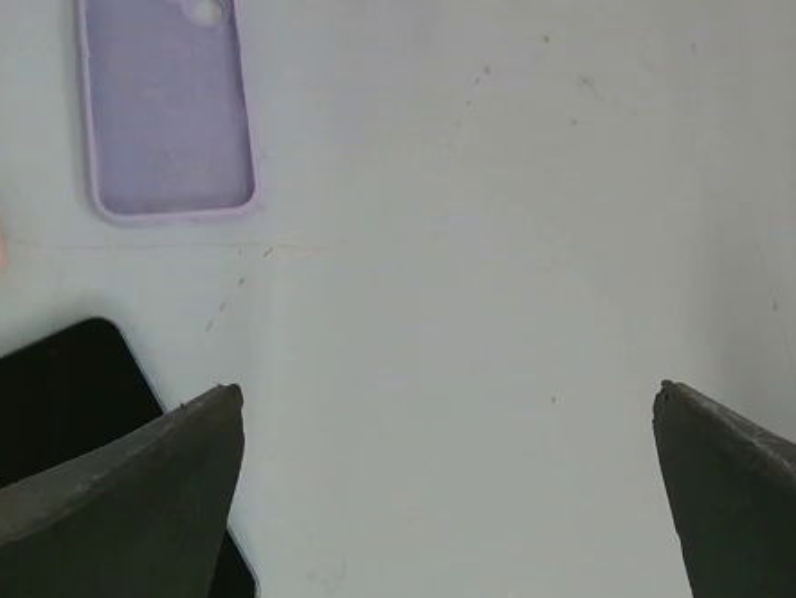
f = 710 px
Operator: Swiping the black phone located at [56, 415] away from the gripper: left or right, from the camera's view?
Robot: left
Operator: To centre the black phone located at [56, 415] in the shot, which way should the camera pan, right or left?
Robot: left
